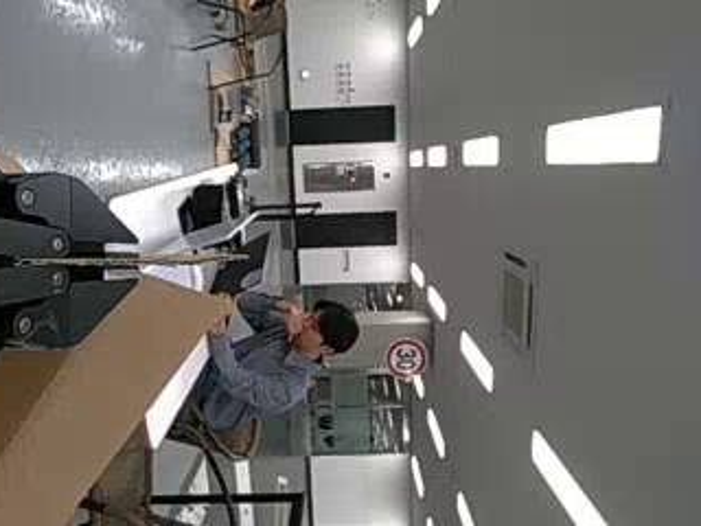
Measure how far the point at (660,93) and the point at (533,272) are from each other. (Unit: m) Answer: 1.80
Measure how far the point at (395,115) and the point at (364,244) are from each other. (Unit: m) Answer: 2.79
Measure how far the point at (77,53) and the point at (18,25) are from each other. (Unit: m) Answer: 0.40
